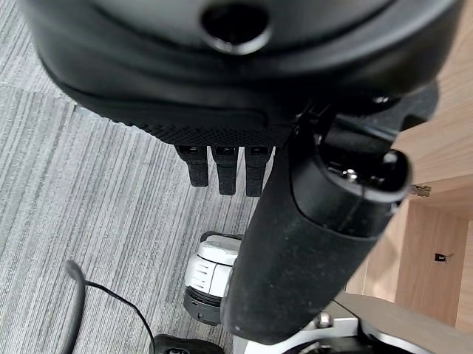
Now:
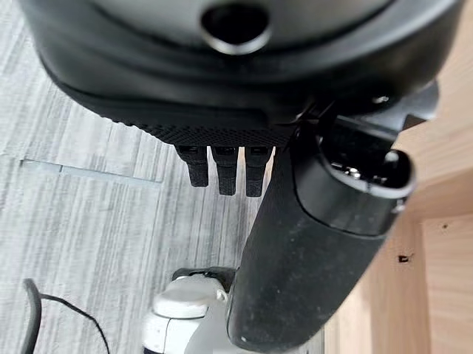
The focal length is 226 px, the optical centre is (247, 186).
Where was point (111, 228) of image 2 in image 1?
[151, 182]
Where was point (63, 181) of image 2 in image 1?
[111, 130]
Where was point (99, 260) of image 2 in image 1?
[138, 210]
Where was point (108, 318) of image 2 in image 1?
[141, 263]
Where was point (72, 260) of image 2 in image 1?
[114, 206]
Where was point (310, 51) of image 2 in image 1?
on the gripper
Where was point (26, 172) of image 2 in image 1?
[79, 118]
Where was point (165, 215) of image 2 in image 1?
hidden
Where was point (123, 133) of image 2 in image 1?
hidden
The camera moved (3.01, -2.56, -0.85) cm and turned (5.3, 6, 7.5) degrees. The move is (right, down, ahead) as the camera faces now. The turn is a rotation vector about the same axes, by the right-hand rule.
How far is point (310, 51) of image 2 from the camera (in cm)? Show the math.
Match in image 1: it moves with the camera, so can't triangulate
Depth by eye: about 4.7 cm
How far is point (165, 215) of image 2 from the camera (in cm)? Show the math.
Match in image 1: hidden, so can't triangulate
Depth by eye: about 58.2 cm
